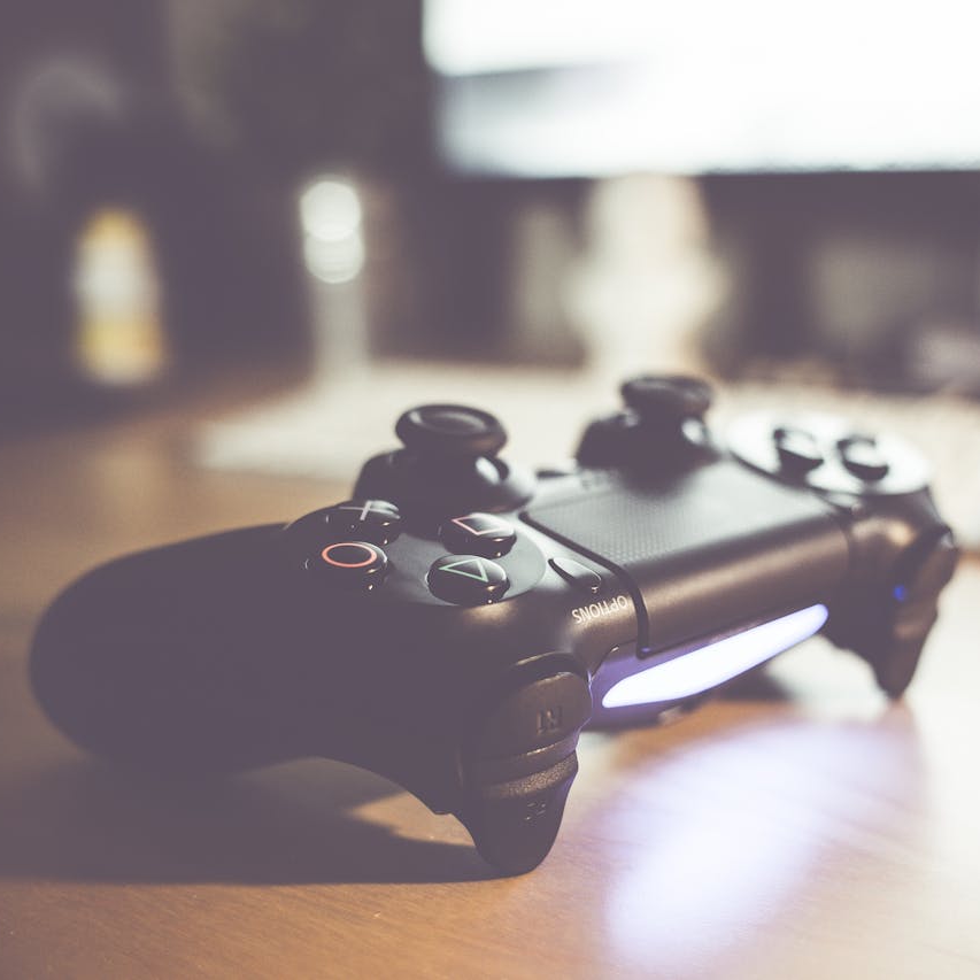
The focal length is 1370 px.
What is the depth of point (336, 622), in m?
0.201
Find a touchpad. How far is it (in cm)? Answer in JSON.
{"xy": [702, 543], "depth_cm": 22.6}
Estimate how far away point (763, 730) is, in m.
0.246
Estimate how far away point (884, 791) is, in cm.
22.7
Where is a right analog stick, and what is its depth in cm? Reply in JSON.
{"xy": [666, 396], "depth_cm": 26.5}
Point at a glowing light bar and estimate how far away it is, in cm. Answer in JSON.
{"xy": [716, 662], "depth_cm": 23.0}
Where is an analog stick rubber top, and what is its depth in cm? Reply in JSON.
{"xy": [450, 432], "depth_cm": 23.5}
